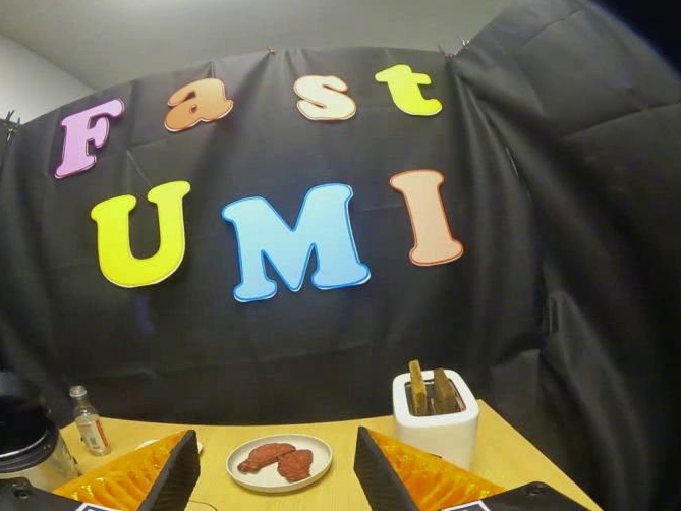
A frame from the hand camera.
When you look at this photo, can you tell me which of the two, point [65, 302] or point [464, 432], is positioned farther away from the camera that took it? The farther one is point [65, 302].
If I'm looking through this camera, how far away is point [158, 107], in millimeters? I'd estimate 850 millimetres.
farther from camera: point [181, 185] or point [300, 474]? I think point [181, 185].
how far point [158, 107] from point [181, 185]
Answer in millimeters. ~381 millimetres
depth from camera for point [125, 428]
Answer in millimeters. Estimated at 608 millimetres.
